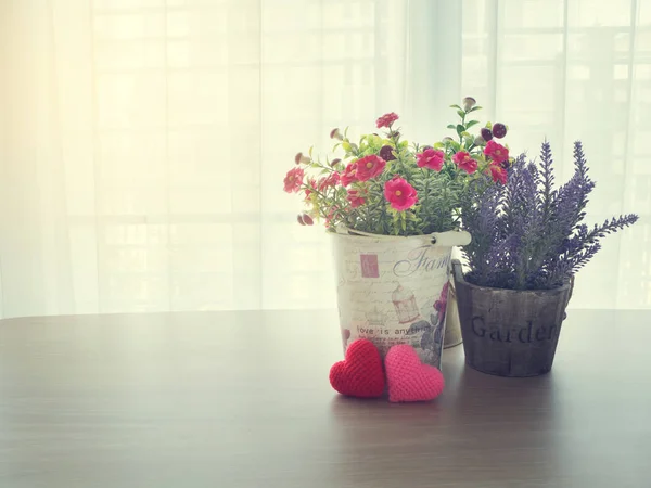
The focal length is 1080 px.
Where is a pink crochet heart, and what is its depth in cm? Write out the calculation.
Location: (410, 376)
Edges: (386, 355), (435, 397)
Apparent size = √((435 - 386)² + (397 - 355)²) = 65 px
Real size ≈ 5.9 cm
Depth = focal length · real size / apparent size = 1080 · 5.9 / 65 = 98.0 cm
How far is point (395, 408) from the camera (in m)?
0.980
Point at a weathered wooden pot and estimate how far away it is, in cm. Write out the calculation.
Location: (510, 326)
Edges: (459, 311), (558, 341)
Apparent size = √((558 - 459)² + (341 - 311)²) = 103 px
Real size ≈ 10.0 cm
Depth = focal length · real size / apparent size = 1080 · 10.0 / 103 = 104.9 cm
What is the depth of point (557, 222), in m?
1.039
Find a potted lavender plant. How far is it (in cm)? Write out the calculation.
Location: (524, 264)
Edges: (492, 372), (576, 142)
Apparent size = √((576 - 492)² + (372 - 142)²) = 245 px
Real size ≈ 23.8 cm
Depth = focal length · real size / apparent size = 1080 · 23.8 / 245 = 104.9 cm
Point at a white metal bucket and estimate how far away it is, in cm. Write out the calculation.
Location: (394, 289)
Edges: (356, 231), (439, 367)
Apparent size = √((439 - 356)² + (367 - 231)²) = 159 px
Real size ≈ 15.1 cm
Depth = focal length · real size / apparent size = 1080 · 15.1 / 159 = 102.6 cm
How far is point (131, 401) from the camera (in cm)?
99.4
